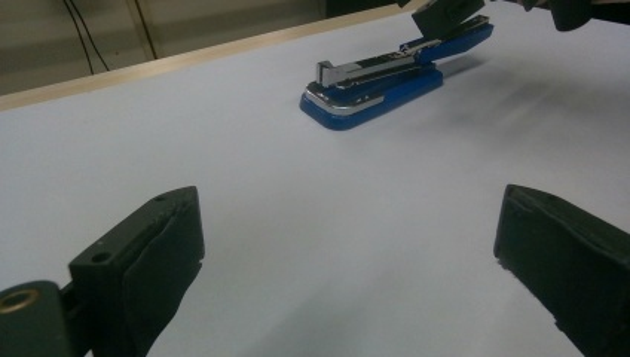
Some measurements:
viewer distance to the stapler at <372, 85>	26.1 centimetres
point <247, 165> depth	21.5 centimetres
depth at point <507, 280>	15.2 centimetres
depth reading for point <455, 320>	13.8 centimetres
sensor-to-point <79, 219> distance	18.1 centimetres
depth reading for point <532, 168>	21.1 centimetres
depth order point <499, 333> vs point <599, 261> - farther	Point <499, 333>
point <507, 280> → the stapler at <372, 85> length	17.1 centimetres
